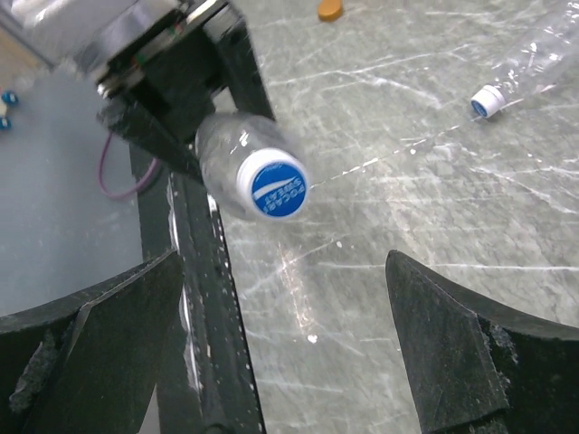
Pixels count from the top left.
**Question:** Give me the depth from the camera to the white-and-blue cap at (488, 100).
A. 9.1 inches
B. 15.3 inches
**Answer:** B

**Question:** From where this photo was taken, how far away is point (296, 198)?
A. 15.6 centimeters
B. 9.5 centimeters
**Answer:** A

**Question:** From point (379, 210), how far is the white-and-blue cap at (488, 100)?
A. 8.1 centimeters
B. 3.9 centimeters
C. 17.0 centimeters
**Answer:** C

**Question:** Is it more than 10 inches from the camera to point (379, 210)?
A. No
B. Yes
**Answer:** B

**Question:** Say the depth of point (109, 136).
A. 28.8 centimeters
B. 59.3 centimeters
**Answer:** B

